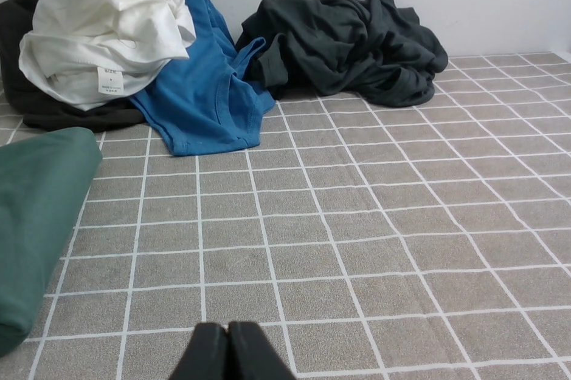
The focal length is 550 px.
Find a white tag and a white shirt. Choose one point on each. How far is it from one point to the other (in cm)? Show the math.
White tag: at (110, 76), depth ~ 56.6 cm
White shirt: at (121, 31), depth ~ 57.8 cm
Gap in the image plane ~ 5.2 cm
Depth gap = 57.8 - 56.6 = 1.2 cm
Distance = sqrt(gap in the image plane**2 + depth gap**2) = sqrt(5.2**2 + 1.2**2) = 5.3 cm
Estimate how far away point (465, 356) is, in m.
0.310
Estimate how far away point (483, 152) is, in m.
0.516
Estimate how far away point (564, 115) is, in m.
0.575
